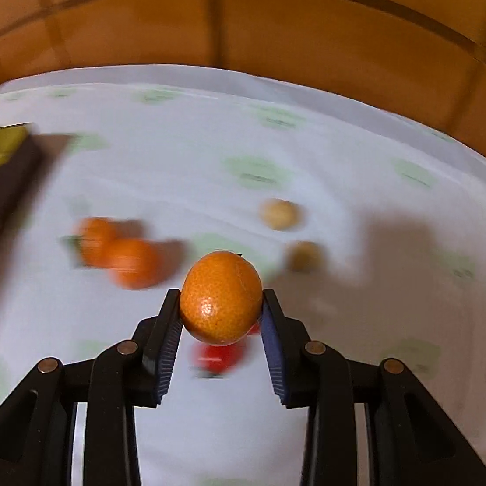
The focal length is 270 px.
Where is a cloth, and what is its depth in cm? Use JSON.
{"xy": [443, 273], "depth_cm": 18.6}
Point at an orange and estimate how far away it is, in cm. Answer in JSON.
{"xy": [222, 289], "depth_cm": 10.1}
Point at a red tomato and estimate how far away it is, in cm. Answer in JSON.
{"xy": [215, 360], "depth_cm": 15.2}
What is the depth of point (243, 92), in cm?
32.4
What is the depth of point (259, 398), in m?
0.153
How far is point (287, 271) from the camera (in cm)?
20.2
